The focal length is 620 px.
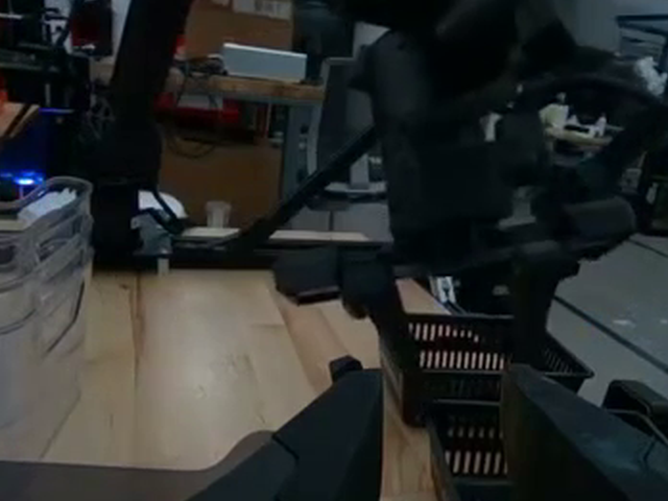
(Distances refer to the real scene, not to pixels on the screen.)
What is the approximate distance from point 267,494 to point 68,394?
1.365ft

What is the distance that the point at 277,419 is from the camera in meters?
0.46

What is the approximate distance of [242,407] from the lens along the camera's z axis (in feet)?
1.53

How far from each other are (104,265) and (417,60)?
0.51m

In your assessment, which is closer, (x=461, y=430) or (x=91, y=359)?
(x=461, y=430)

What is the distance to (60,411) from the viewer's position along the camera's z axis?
1.387 ft

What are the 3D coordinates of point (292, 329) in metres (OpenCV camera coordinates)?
(-0.038, 0.077, 0.607)

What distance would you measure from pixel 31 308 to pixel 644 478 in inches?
13.52

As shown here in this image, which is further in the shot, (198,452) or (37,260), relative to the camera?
(198,452)

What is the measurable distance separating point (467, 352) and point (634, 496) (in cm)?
42.8

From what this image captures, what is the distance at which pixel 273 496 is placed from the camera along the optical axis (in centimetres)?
6.0

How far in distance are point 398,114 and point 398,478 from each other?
23.7 centimetres

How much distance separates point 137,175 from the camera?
2.344ft

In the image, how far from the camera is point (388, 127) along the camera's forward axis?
1.039 ft

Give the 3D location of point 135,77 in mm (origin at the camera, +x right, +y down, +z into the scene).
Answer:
(-186, -163, 623)

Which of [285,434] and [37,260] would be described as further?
[37,260]

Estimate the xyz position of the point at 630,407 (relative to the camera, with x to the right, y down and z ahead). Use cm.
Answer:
(21.4, 11.3, 42.2)

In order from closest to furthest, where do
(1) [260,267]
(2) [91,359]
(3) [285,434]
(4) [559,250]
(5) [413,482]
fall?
(3) [285,434], (4) [559,250], (5) [413,482], (2) [91,359], (1) [260,267]

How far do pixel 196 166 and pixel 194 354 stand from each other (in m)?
1.96

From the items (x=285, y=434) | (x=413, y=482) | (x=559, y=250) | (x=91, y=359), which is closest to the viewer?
(x=285, y=434)

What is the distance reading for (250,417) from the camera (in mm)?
455

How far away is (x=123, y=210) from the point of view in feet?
2.35

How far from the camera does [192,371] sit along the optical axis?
0.51 m
